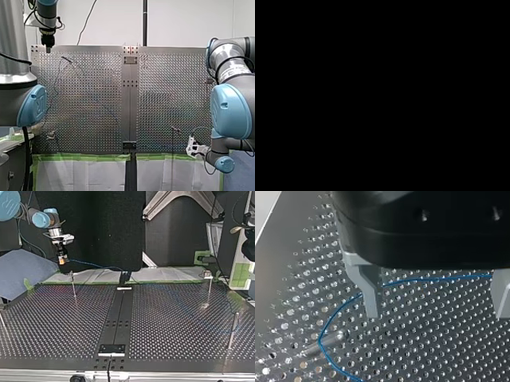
Find the distance between the spot at pixel (436, 285) and the camera. Tell me briefly.
Answer: Maybe 22 in.
Between the bare metal post at (325, 343) and the spot at pixel (466, 289), what's the distance? Answer in a sentence.
Answer: That's roughly 11 in.
How much is the distance from the spot at pixel (322, 254) to the spot at pixel (281, 323)? Tell me briefly.
Answer: Estimated: 4 in.
